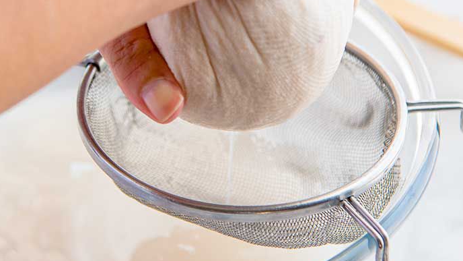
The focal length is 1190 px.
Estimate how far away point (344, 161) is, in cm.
53.6
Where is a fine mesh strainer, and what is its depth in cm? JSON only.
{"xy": [264, 163], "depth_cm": 55.7}
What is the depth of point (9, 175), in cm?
57.2
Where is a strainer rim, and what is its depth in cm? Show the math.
Pixel: (246, 212)
Opposite edges: (99, 166), (399, 154)
Size in the image = sqrt((399 - 99)^2 + (166 - 154)^2) = 300 px
Actual size: about 12.3 cm
Distance from the camera = focal length * actual size / size in the image = 1190 * 12.3 / 300 = 48.8 cm
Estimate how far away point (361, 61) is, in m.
0.557
